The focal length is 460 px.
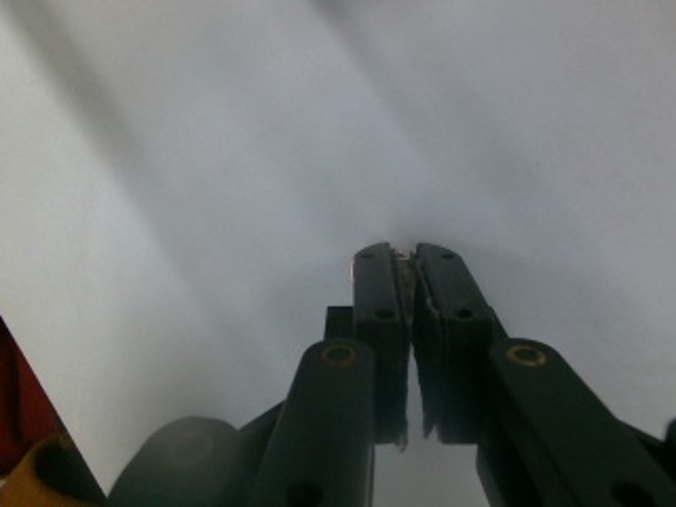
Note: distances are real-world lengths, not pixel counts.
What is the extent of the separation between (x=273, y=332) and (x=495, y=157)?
7.1cm

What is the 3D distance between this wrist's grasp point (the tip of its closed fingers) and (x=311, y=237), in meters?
0.024

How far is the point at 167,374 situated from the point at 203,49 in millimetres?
89

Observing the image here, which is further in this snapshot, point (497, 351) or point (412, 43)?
point (412, 43)

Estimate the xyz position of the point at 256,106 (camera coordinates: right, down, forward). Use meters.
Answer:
(-0.020, -0.037, 0.117)

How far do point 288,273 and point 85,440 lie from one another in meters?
0.087

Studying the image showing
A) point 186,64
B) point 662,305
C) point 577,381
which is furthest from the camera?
point 186,64

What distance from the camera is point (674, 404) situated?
0.098 m

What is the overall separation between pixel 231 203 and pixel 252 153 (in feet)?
0.047

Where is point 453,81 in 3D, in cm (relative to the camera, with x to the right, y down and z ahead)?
(2.6, -3.9, 10.3)

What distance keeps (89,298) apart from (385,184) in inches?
3.66

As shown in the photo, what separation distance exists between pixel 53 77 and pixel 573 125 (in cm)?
13.7

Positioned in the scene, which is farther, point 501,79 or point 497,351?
point 501,79

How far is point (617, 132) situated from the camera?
0.313 ft

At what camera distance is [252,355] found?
126mm

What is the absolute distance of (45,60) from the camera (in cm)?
13.2

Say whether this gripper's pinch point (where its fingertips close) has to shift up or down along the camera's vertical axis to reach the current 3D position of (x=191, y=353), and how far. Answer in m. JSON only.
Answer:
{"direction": "down", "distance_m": 0.022}

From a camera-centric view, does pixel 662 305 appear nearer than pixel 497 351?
No

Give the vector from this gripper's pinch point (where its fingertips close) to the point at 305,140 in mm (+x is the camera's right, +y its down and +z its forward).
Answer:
(-23, -34, 3)

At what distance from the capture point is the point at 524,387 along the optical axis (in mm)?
62

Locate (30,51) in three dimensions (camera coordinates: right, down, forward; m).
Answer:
(-0.086, -0.057, 0.133)

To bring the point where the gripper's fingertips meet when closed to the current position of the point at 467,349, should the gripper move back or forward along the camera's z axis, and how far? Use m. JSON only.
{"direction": "back", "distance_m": 0.037}

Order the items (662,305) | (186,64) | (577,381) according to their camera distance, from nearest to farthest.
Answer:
1. (577,381)
2. (662,305)
3. (186,64)

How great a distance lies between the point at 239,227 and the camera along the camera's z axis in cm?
12.2

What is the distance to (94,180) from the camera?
0.132 meters

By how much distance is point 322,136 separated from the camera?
4.46 inches

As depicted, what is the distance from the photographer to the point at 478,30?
3.96 inches
